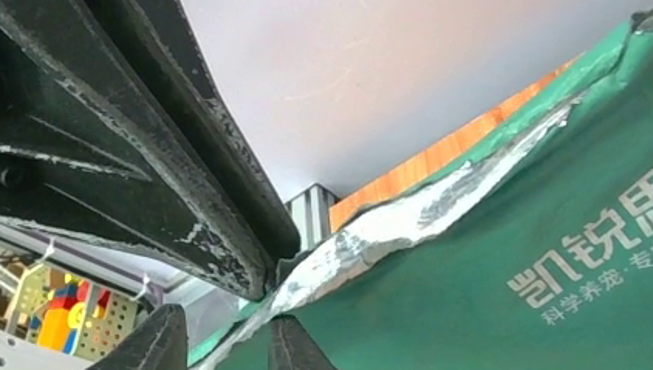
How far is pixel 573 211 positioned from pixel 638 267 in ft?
0.072

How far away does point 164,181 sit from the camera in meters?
0.145

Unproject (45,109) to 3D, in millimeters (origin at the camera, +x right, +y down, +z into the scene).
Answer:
(-66, -18, 152)

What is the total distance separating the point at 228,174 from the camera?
15.1 centimetres

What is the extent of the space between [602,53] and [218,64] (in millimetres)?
528

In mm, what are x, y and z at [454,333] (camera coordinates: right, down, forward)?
(29, 35, 156)

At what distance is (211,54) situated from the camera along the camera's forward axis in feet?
1.989

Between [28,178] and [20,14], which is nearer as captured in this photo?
[20,14]

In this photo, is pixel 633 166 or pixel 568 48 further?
pixel 568 48

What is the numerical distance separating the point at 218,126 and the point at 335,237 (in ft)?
0.120

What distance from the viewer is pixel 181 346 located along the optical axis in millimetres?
136

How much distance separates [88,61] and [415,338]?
95mm

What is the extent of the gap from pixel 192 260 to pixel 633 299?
9.8 cm

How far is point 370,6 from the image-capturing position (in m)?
0.580

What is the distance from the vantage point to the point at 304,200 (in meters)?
0.756

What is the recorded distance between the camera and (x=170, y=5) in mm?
151

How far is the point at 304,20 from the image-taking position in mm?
586

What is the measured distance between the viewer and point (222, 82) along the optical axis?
2.067 ft

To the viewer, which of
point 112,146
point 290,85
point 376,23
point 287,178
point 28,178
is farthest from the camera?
point 287,178

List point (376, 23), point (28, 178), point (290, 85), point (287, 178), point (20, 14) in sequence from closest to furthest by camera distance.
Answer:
point (20, 14), point (28, 178), point (376, 23), point (290, 85), point (287, 178)

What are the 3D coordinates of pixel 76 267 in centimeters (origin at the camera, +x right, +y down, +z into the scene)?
(-31.9, 10.4, 81.1)

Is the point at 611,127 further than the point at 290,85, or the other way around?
the point at 290,85

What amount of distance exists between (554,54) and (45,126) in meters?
0.547
